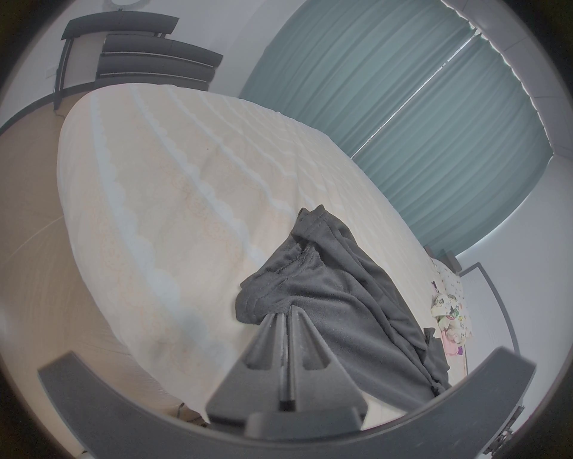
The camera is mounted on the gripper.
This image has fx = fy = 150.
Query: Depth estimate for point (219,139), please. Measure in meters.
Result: Point (219,139) sits about 0.209m away.
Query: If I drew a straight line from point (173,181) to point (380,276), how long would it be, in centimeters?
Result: approx 31.5cm
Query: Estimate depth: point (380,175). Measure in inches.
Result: The depth is 55.2in.
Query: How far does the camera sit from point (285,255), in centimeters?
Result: About 14.6cm.
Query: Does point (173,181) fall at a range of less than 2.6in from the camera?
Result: No.
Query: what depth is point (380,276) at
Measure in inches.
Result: 9.2in from the camera.
